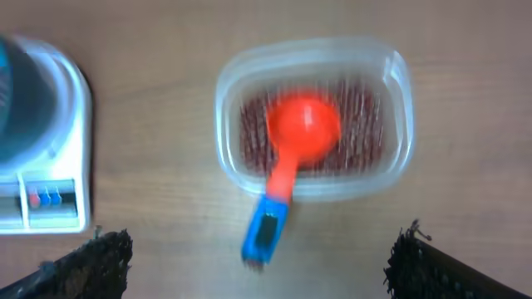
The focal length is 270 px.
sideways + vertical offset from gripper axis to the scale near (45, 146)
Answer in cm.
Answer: 24.5 cm left, 5.1 cm down
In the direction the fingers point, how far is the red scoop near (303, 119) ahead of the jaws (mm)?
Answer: ~165 mm
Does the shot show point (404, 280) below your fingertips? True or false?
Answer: true
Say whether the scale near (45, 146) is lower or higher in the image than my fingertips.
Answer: higher
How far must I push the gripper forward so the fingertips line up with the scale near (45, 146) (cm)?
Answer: ~19.8 cm
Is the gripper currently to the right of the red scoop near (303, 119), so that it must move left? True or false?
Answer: false
